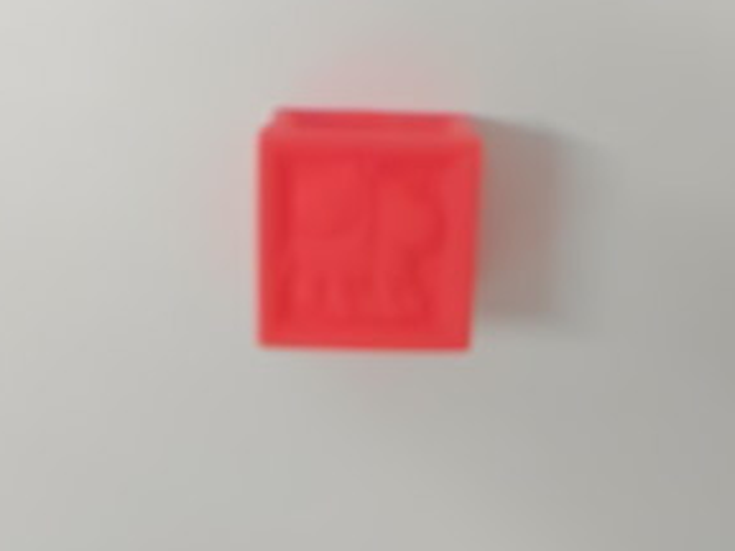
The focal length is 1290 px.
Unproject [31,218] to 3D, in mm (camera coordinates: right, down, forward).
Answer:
(-94, -16, 368)

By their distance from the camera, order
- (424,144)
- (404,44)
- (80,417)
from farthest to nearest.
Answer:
1. (80,417)
2. (404,44)
3. (424,144)

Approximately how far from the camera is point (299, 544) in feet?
1.27

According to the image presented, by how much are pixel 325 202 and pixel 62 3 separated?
9.9 cm

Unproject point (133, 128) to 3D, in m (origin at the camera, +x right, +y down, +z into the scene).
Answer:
(-0.064, -0.040, 0.362)

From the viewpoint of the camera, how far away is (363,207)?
31.5cm

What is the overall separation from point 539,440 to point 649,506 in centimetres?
4.0

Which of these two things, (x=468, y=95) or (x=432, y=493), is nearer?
(x=468, y=95)

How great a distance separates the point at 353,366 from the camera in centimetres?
37.6

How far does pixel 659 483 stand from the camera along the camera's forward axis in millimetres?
382

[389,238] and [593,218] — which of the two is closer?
[389,238]

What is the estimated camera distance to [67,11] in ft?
1.17

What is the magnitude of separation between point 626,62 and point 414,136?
0.07 meters

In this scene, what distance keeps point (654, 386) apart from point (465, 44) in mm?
113

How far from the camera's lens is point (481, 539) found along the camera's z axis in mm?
387

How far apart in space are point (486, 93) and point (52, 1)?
11.9 cm

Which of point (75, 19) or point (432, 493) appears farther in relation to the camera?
point (432, 493)

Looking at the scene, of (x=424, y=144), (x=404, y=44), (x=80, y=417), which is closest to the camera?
(x=424, y=144)

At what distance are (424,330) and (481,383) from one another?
2.42 inches

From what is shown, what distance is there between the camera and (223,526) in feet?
1.27

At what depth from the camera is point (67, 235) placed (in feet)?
1.21

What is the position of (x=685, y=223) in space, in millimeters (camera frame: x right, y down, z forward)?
(90, -15, 366)

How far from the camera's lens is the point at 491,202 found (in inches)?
14.38
